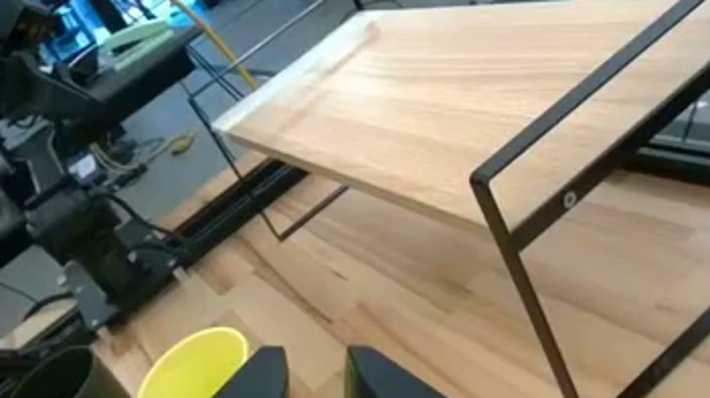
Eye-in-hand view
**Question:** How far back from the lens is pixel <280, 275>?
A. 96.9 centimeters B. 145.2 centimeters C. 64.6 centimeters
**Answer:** C

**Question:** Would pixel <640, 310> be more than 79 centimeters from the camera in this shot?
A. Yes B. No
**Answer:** B

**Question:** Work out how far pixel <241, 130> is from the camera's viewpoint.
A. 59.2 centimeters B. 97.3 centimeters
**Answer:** A

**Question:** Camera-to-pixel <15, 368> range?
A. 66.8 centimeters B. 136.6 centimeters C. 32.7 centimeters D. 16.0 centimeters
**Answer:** A

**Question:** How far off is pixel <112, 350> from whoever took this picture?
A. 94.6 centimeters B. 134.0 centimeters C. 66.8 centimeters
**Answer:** C

